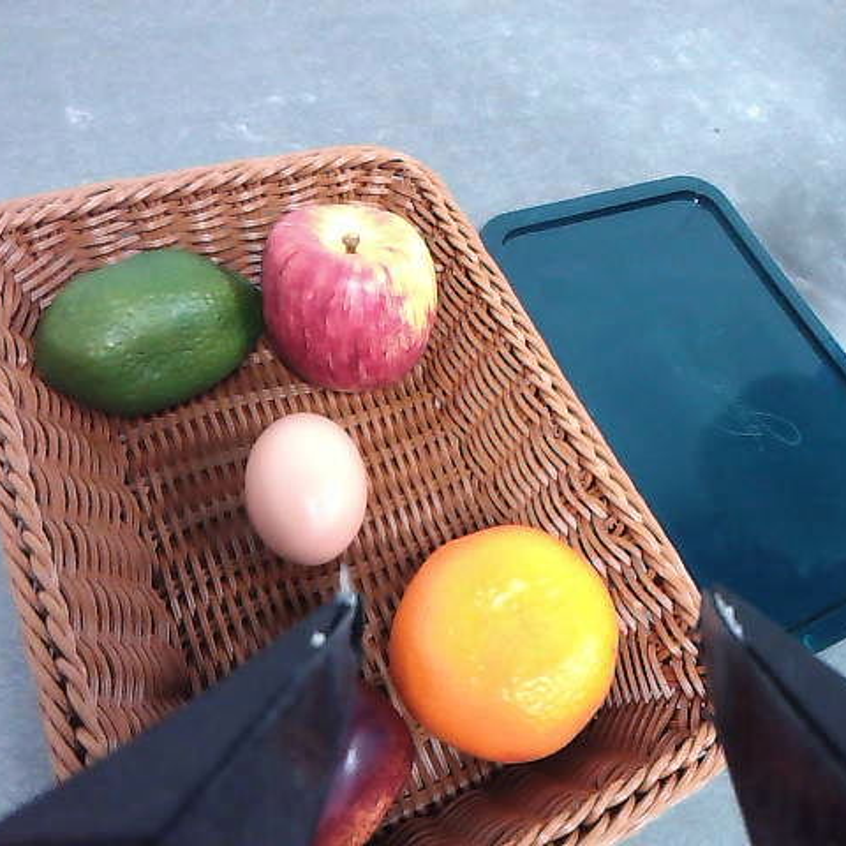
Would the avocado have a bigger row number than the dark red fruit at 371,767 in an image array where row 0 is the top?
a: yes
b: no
b
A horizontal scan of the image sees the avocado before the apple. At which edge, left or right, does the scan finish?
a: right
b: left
a
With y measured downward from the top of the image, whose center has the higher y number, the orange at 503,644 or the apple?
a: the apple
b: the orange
b
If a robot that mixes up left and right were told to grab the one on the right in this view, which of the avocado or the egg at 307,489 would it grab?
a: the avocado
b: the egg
a
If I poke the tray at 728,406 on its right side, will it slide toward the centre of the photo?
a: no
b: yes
b
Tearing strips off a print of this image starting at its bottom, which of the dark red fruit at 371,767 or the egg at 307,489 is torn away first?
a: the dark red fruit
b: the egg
a
